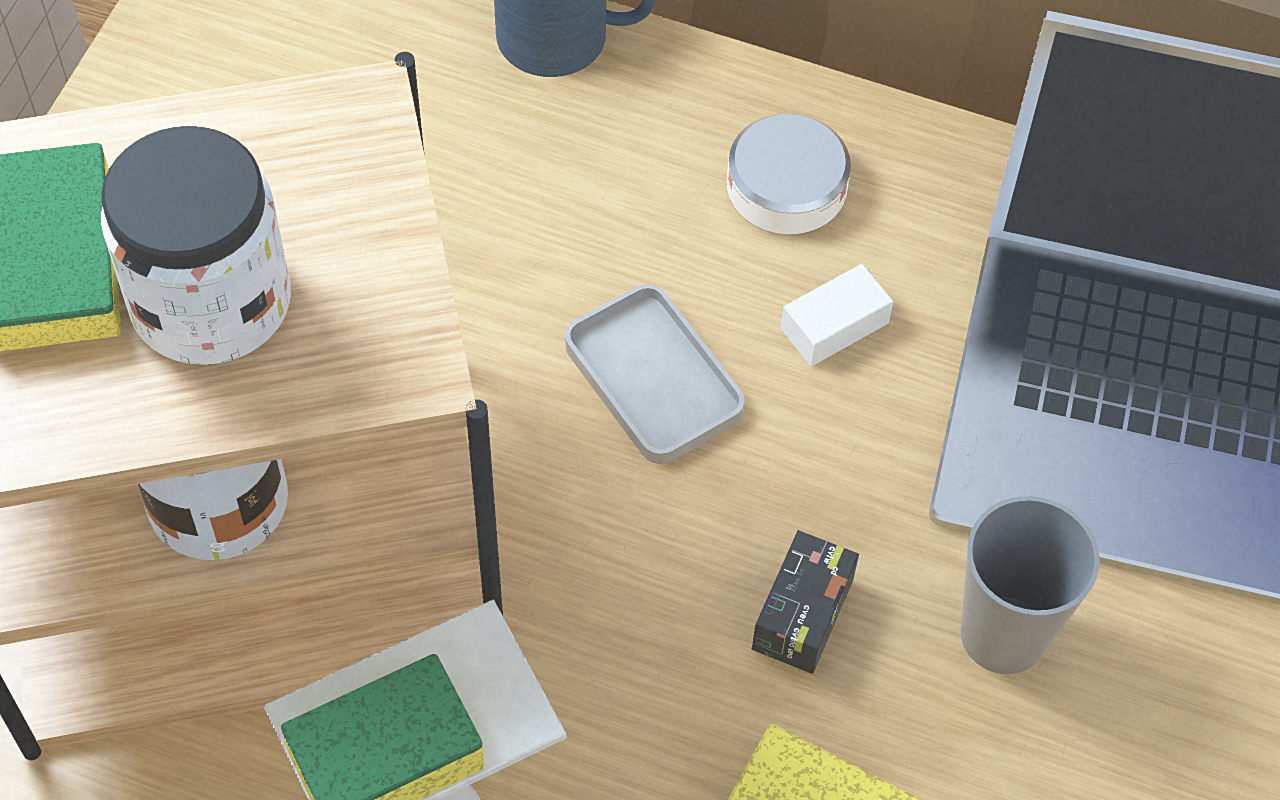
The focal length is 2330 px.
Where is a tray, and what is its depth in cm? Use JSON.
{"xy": [654, 373], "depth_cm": 156.4}
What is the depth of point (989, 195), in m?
1.65
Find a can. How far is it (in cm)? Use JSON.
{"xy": [788, 173], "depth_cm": 161.0}
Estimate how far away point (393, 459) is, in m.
1.34
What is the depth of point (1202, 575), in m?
1.49
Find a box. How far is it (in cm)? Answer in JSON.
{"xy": [836, 314], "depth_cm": 155.9}
